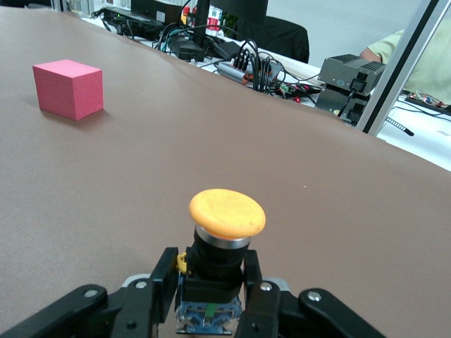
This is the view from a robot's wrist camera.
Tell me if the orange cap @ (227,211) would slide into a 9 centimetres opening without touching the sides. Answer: yep
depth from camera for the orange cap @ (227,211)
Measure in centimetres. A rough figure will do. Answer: 13
